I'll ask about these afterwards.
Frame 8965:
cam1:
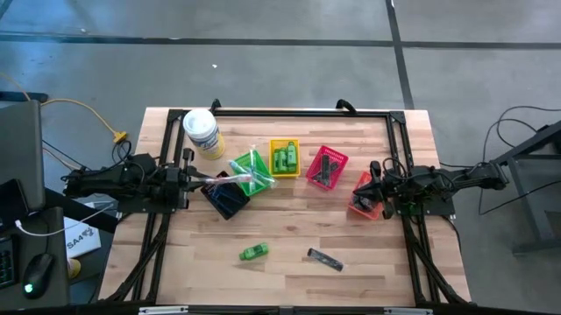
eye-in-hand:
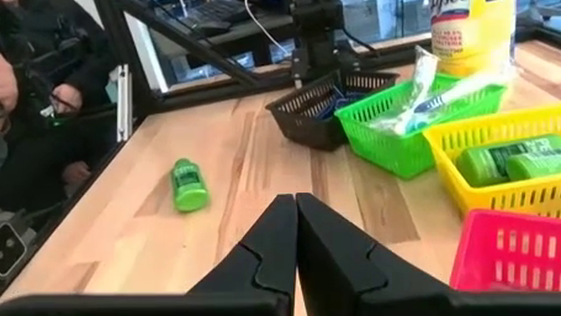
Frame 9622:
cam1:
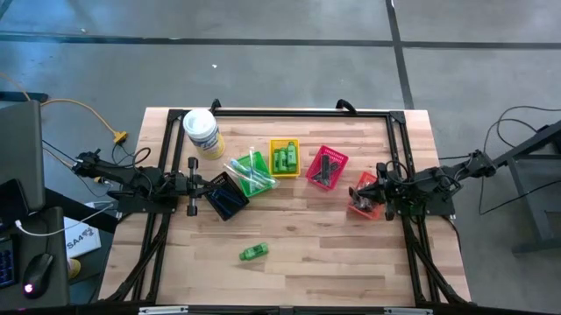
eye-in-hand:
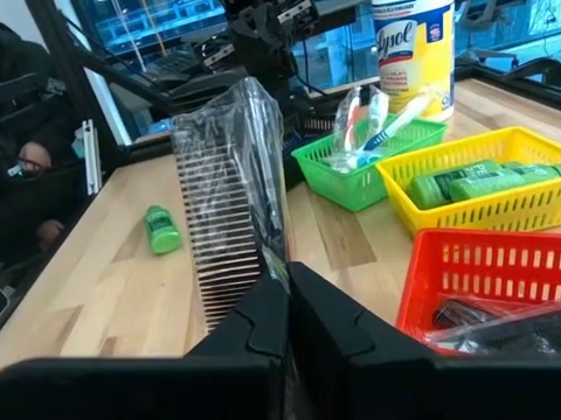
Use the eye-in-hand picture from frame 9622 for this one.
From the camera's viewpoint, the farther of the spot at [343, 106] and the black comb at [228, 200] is the spot at [343, 106].
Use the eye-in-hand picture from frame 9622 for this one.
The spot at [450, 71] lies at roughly 588 mm from the camera.
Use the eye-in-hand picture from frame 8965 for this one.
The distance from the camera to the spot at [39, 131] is 872 mm.
